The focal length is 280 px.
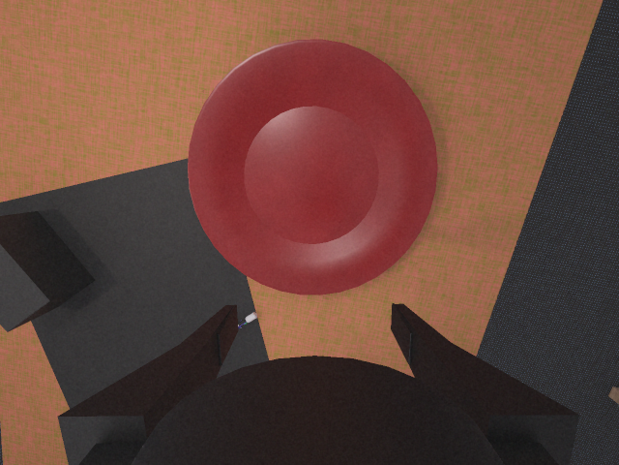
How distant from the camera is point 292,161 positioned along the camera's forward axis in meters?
0.309

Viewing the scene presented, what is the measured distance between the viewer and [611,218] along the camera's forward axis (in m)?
1.182

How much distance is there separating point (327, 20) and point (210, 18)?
0.120m

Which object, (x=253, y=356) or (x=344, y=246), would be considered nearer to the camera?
(x=344, y=246)

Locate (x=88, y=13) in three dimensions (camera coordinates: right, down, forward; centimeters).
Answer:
(-23.1, -22.9, 29.4)

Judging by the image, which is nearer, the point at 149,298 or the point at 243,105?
the point at 243,105

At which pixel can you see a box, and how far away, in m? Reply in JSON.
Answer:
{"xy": [35, 269], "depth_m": 0.302}

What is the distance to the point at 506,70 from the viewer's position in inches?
11.16

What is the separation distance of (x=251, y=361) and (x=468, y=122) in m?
0.380

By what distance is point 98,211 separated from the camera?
33.8 centimetres

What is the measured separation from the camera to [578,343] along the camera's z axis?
1.304 metres

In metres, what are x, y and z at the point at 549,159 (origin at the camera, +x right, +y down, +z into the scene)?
(0.980, -0.298, 1.148)

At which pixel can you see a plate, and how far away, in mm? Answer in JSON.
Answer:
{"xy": [312, 167], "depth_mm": 309}

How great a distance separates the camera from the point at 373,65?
0.268 meters

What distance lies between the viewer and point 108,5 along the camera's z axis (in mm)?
292

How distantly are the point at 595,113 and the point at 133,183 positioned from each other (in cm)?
159.0

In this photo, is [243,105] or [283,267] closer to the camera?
[243,105]

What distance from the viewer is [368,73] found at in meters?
0.273

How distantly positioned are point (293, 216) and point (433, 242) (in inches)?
6.44
